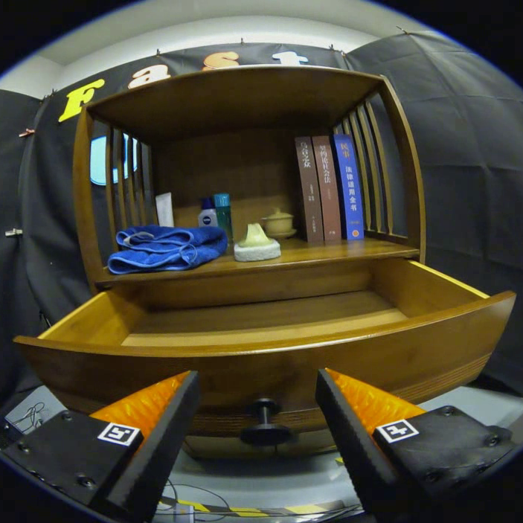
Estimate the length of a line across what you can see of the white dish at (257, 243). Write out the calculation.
Real span ≈ 6.4 cm
Edge pixels: (235, 244), (275, 240)
Apparent span = √((275 - 235)² + (244 - 240)²) = 40 px
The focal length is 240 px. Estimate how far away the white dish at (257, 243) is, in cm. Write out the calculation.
Depth = focal length · real span / apparent span = 240 · 6.4 / 40 = 38.4 cm
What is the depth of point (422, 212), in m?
0.302
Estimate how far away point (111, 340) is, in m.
0.326
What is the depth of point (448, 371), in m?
0.153
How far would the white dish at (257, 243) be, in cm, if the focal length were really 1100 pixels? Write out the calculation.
Depth = focal length · real span / apparent span = 1100 · 6.4 / 40 = 176.0 cm
